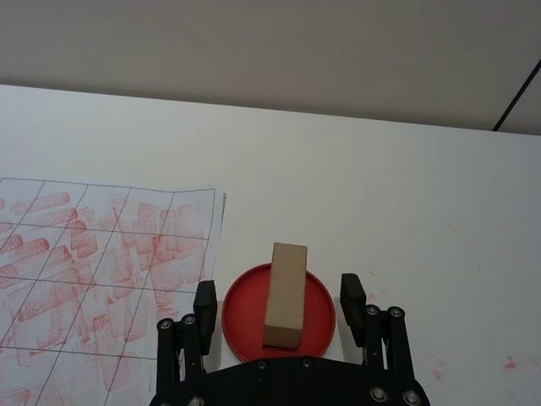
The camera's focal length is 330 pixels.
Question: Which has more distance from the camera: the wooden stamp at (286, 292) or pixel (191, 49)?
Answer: Probably pixel (191, 49).

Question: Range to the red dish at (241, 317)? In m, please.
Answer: I'd estimate 0.191 meters.

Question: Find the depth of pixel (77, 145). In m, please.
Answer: It's about 0.268 meters away.

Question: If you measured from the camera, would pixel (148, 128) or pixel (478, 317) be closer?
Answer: It looks like pixel (478, 317) is nearer.

